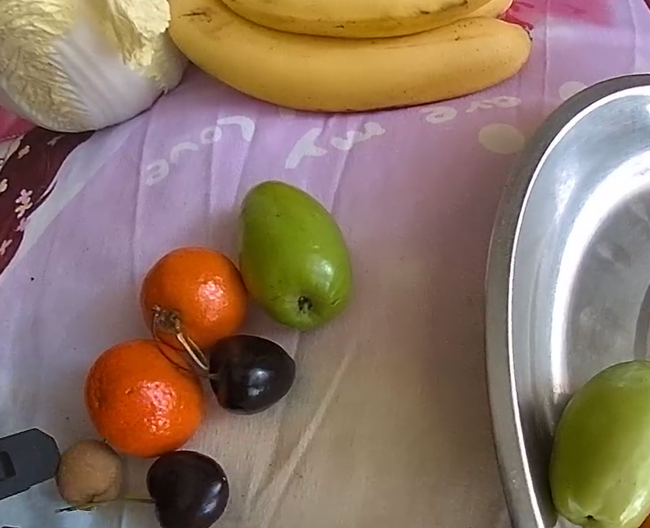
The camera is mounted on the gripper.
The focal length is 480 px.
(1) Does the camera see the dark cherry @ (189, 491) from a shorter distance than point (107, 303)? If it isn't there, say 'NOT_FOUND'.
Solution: Yes.
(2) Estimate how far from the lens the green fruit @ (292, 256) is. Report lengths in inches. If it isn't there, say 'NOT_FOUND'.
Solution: Around 6 inches.
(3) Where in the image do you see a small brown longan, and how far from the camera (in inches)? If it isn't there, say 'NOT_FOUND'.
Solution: (87, 472), 5 inches
